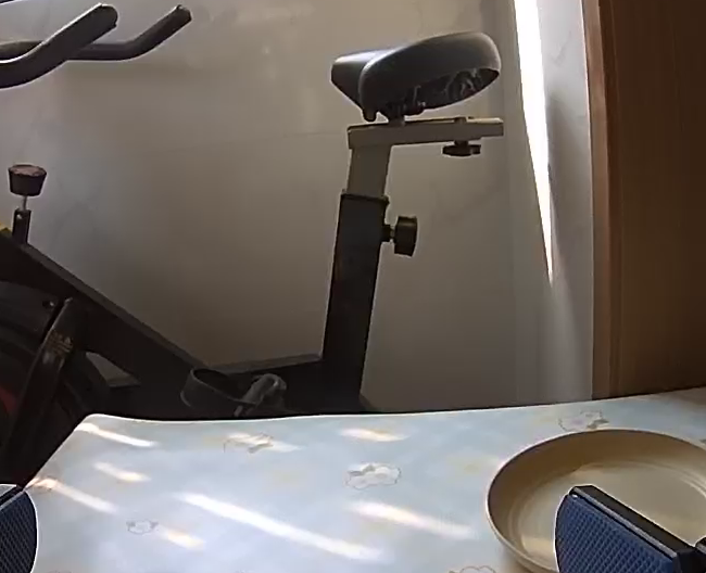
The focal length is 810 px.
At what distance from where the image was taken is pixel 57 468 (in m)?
0.735

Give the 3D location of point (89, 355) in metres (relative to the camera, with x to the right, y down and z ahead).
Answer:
(-0.397, 0.104, 1.183)

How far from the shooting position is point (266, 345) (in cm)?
143.7

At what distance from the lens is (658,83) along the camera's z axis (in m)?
0.699

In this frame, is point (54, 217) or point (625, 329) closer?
point (625, 329)

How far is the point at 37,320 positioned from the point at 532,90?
77.2 cm

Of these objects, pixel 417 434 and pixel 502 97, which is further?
pixel 502 97

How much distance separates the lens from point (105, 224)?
1.379 metres

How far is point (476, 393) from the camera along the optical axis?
4.832 feet

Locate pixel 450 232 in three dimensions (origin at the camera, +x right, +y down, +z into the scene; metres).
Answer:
(0.166, -0.092, 1.386)

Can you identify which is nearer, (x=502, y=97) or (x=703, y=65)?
(x=703, y=65)

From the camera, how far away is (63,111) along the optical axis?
1.317m

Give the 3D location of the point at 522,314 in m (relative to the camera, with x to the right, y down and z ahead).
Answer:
(0.288, 0.046, 1.360)

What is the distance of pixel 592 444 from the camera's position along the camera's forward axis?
0.641m

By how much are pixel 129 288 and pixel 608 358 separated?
0.903m

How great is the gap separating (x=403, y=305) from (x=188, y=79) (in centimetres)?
53.5

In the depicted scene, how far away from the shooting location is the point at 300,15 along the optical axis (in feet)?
4.159

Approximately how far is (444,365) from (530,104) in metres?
0.538

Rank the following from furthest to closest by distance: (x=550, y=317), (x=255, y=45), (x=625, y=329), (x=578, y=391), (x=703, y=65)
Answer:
1. (x=255, y=45)
2. (x=550, y=317)
3. (x=578, y=391)
4. (x=625, y=329)
5. (x=703, y=65)

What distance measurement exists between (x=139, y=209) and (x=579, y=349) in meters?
0.792

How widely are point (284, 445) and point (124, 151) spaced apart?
2.556 ft

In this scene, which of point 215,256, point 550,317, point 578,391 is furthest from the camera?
point 215,256

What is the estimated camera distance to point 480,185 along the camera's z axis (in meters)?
1.360
